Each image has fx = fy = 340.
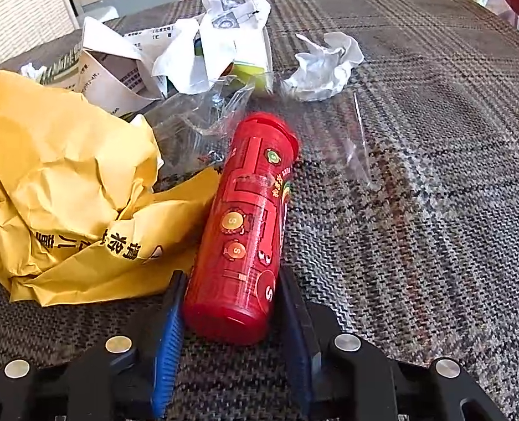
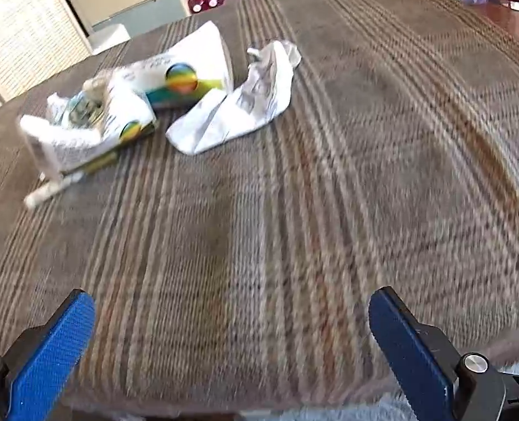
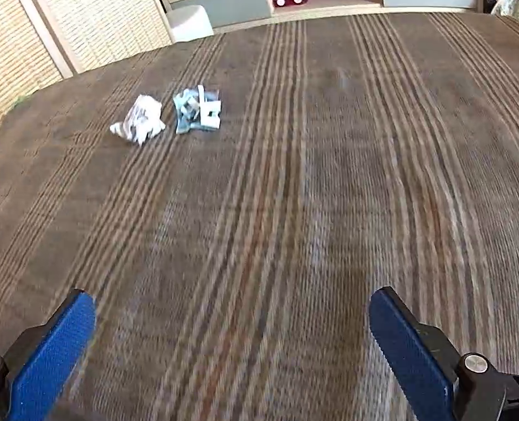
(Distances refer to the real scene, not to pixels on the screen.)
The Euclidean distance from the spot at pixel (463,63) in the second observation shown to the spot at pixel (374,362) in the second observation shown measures 253 mm.
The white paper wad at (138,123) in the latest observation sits 314 mm from the camera.
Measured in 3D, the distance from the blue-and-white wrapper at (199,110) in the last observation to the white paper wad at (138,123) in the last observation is 62 mm.
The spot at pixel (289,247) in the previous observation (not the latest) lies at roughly 179 mm from the camera.
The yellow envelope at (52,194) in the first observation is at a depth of 93 mm.
